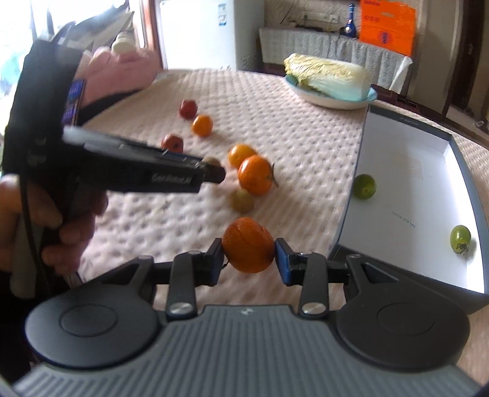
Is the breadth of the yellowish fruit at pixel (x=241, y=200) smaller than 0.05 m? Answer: yes
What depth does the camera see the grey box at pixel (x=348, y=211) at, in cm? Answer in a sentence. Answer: The grey box at pixel (x=348, y=211) sits 22.4 cm from the camera.
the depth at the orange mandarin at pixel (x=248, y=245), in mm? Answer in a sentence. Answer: Relative to the camera, the orange mandarin at pixel (x=248, y=245) sits at a depth of 115 mm.
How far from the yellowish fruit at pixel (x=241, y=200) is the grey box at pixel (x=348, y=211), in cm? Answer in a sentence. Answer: Measured in 3D, the distance from the grey box at pixel (x=348, y=211) to the yellowish fruit at pixel (x=241, y=200) is 11.4 cm.
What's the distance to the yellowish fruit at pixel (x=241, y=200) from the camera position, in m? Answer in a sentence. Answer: Along the camera's viewing axis, the yellowish fruit at pixel (x=241, y=200) is 0.227 m out.
